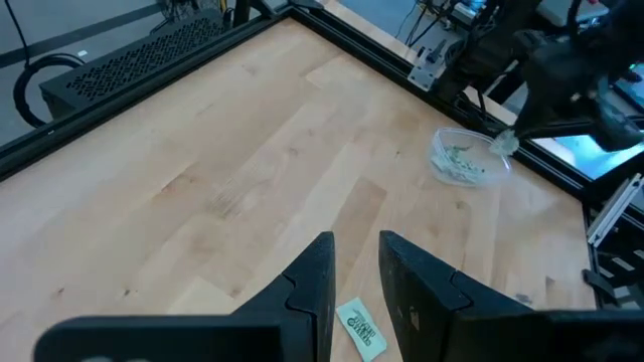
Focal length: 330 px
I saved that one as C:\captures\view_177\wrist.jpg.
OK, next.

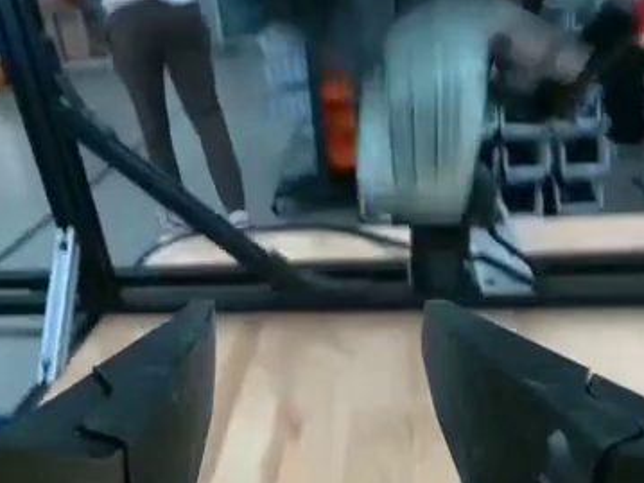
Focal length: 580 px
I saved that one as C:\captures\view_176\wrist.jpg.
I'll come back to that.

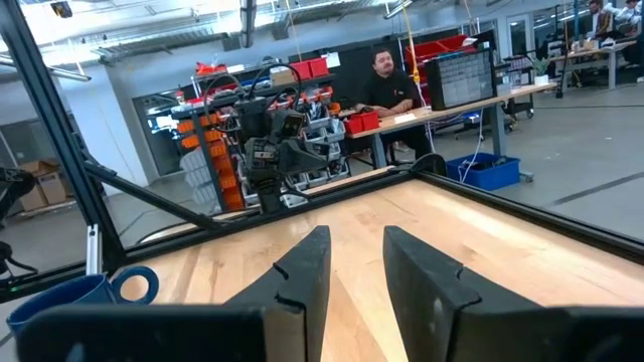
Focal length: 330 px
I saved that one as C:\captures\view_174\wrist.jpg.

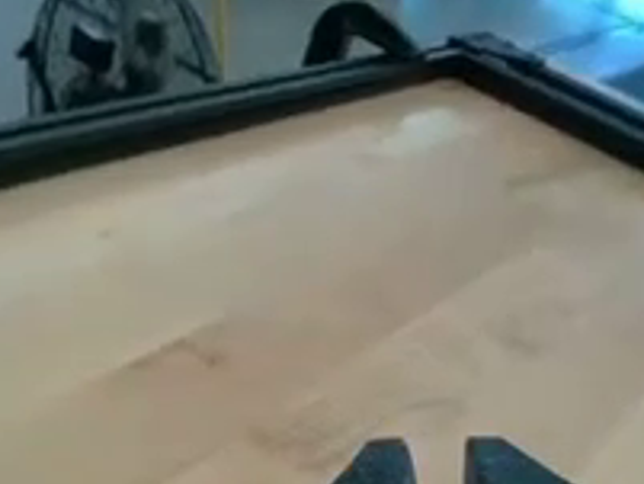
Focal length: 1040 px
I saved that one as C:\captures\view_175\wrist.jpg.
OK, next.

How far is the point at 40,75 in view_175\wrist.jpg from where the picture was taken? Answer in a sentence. The point at 40,75 in view_175\wrist.jpg sits 2008 millimetres from the camera.
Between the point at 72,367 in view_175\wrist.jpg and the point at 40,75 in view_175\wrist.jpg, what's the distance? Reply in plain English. Straight-line distance, the point at 72,367 in view_175\wrist.jpg to the point at 40,75 in view_175\wrist.jpg: 1765 millimetres.
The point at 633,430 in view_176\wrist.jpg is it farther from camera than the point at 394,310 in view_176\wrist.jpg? no
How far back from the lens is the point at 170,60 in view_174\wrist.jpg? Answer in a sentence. The camera's distance to the point at 170,60 in view_174\wrist.jpg comes out to 5219 millimetres.
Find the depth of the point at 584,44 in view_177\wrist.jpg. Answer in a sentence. Relative to the camera, the point at 584,44 in view_177\wrist.jpg sits at a depth of 344 millimetres.
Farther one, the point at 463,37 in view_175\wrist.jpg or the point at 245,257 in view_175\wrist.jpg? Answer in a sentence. Comparing the point at 463,37 in view_175\wrist.jpg with the point at 245,257 in view_175\wrist.jpg, the object at greater depth is the point at 463,37 in view_175\wrist.jpg.
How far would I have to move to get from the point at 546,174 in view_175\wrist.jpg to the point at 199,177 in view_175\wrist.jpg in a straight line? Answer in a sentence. The direct distance between the point at 546,174 in view_175\wrist.jpg and the point at 199,177 in view_175\wrist.jpg works out to 251 millimetres.
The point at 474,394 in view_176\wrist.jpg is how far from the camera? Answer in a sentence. The point at 474,394 in view_176\wrist.jpg appears at a camera distance of 88 millimetres.
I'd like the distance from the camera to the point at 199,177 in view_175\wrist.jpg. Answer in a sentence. The z-distance from the camera to the point at 199,177 in view_175\wrist.jpg is 498 millimetres.
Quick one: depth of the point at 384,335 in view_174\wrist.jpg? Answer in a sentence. From the lens, the point at 384,335 in view_174\wrist.jpg is about 344 millimetres away.
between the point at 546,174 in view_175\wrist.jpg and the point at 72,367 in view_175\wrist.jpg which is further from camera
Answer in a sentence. In terms of distance to the camera, between the point at 546,174 in view_175\wrist.jpg and the point at 72,367 in view_175\wrist.jpg the larger belongs to the point at 546,174 in view_175\wrist.jpg.
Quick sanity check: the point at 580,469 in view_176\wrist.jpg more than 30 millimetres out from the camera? yes
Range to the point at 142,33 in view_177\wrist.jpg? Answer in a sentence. Looking through the camera, the point at 142,33 in view_177\wrist.jpg is about 1759 millimetres away.
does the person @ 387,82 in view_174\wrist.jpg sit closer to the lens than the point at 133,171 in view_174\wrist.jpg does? yes
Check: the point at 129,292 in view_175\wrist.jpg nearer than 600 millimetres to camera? yes
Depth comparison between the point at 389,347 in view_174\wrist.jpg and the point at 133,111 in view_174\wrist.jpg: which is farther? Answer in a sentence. Comparing the point at 389,347 in view_174\wrist.jpg with the point at 133,111 in view_174\wrist.jpg, the object at greater depth is the point at 133,111 in view_174\wrist.jpg.
